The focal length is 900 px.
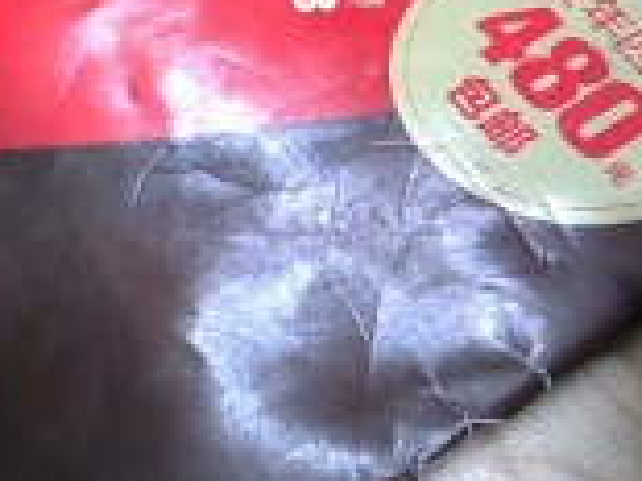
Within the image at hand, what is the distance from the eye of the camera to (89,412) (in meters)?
0.096

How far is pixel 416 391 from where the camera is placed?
0.099 meters

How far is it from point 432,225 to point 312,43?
29 mm

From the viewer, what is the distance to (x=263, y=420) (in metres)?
0.096

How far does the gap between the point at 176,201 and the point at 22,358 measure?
0.025m

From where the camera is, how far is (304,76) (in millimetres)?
114

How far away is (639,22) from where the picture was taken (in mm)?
118

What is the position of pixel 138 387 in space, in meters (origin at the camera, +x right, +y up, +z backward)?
(-0.020, -0.016, -0.097)

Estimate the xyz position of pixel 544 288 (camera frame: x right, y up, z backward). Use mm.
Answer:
(24, -5, -103)

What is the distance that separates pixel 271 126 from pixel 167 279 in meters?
0.023

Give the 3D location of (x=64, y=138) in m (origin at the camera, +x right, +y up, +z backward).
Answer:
(-0.032, 0.013, -0.109)

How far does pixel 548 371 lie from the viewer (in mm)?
100

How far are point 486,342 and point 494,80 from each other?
0.034 meters

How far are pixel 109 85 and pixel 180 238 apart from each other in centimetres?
2.4

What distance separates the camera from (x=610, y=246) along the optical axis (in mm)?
105

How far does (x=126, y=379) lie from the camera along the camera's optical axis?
97 millimetres

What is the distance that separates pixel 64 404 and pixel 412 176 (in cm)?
4.7

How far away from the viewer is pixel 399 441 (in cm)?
9.7
